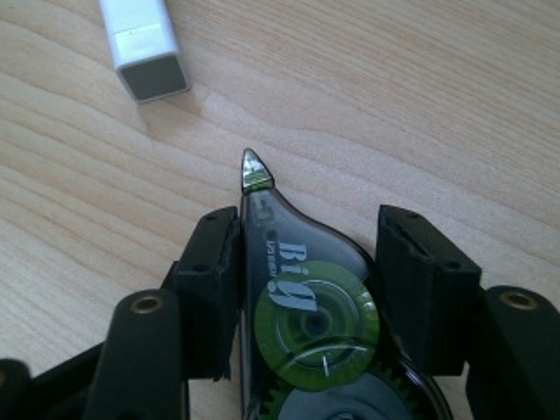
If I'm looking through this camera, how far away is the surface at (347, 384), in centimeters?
7.6 cm
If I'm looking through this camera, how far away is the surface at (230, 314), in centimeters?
7.6 cm
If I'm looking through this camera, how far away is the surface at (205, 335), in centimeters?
7.0 cm
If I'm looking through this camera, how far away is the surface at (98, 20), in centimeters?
13.8 cm
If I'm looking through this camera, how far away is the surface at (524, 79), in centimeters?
13.2 cm
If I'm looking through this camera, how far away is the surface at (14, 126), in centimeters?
12.5 cm
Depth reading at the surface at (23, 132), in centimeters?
12.4 cm
